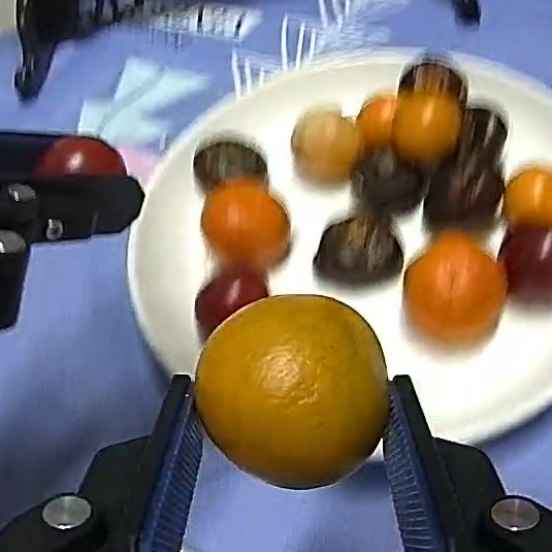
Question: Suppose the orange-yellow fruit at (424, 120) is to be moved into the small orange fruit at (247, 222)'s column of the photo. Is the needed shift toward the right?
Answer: no

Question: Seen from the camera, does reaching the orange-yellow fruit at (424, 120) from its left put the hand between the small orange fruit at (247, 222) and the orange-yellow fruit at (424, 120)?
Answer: yes

